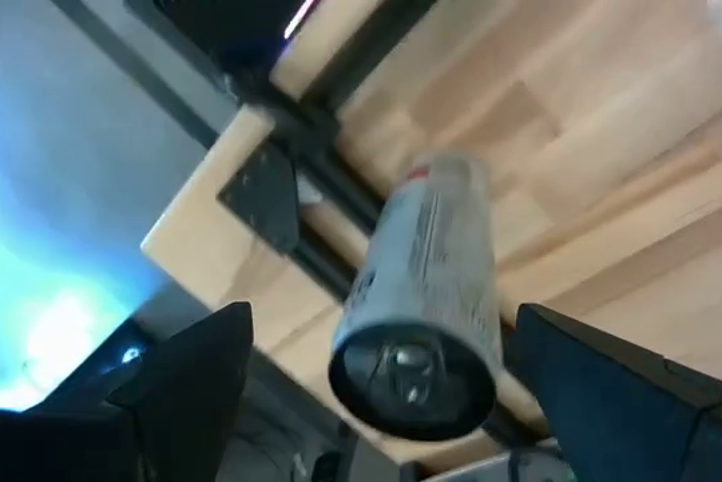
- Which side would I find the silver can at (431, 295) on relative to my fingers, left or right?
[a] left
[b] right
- b
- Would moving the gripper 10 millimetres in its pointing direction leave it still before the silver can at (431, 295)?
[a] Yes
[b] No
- a
